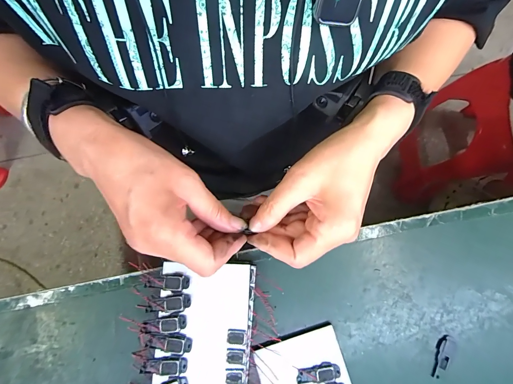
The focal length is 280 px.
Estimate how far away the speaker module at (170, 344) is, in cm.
24.3
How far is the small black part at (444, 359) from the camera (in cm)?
26.2
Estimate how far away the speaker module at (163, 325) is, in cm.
24.5
